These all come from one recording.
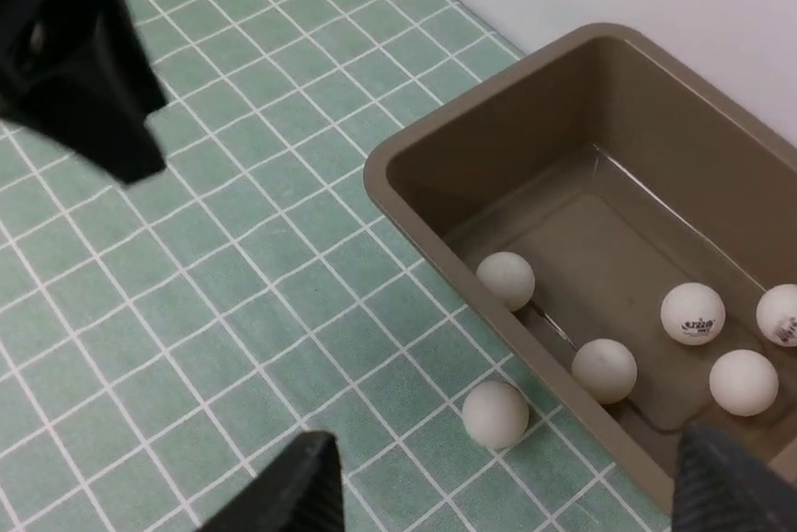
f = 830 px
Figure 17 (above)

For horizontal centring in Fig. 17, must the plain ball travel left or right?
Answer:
left
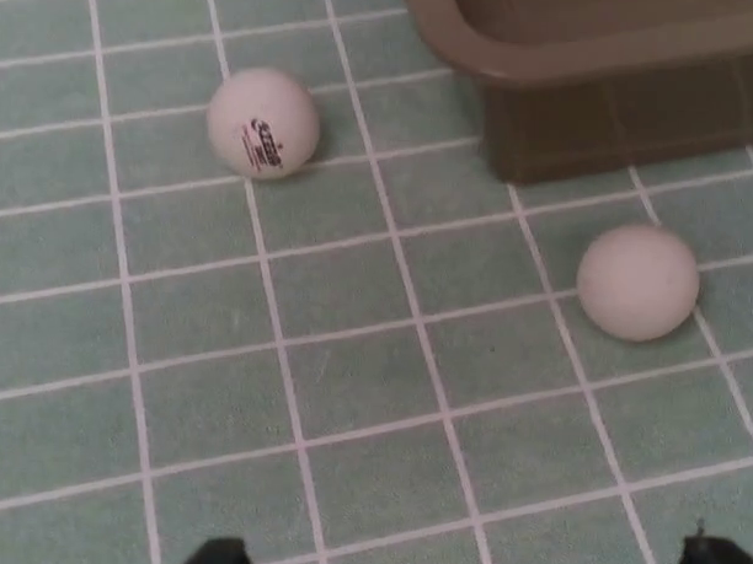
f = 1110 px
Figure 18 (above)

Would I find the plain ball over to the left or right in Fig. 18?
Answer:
right
